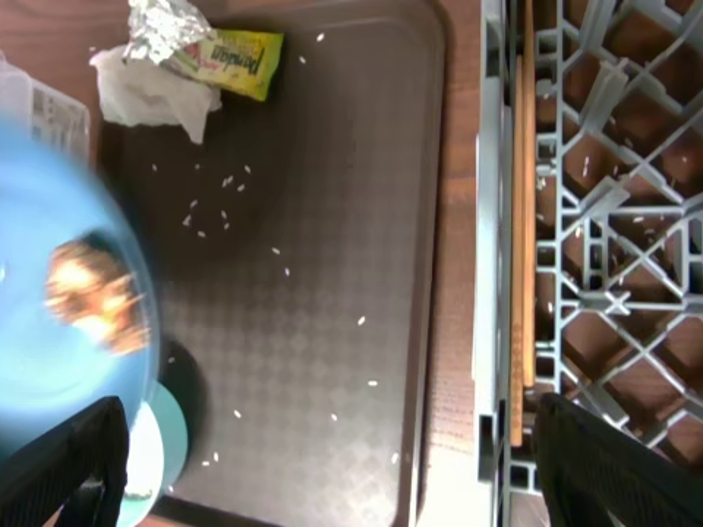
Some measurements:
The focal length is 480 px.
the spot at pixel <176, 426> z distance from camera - 363 mm
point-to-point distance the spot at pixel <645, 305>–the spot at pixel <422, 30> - 232 mm
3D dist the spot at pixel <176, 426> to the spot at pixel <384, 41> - 331 mm
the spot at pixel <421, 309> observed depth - 328 mm
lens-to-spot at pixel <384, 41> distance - 348 mm
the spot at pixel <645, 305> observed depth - 277 mm
